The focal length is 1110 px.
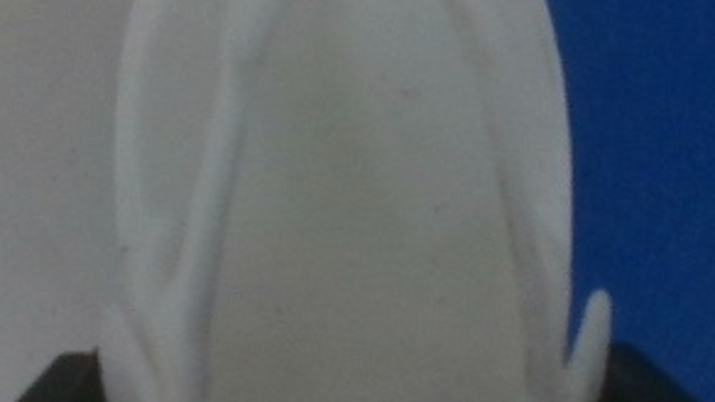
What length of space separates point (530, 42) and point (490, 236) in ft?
0.090

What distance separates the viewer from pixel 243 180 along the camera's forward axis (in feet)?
0.501

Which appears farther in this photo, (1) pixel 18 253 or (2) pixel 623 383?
(1) pixel 18 253

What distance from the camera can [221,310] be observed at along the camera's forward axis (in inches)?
5.90

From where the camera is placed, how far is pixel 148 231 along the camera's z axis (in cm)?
15.6

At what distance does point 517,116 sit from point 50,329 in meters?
0.076

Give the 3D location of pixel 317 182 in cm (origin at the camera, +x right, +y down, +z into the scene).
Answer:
(-0.6, -0.3, 15.2)

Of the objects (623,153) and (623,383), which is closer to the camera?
(623,383)

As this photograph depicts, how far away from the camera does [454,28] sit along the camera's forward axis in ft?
0.488

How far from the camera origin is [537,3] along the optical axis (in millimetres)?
153

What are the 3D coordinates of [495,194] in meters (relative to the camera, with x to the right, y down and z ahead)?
(0.019, -0.001, 0.153)

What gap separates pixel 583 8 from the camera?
15.3 cm

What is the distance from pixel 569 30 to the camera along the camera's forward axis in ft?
0.504

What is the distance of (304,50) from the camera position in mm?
149

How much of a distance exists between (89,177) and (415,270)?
5.0cm

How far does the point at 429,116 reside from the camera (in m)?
0.150

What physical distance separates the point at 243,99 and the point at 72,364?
0.159 feet

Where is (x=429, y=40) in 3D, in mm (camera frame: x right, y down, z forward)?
(10, -22, 149)

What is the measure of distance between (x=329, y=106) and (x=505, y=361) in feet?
0.135

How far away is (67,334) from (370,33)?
65mm
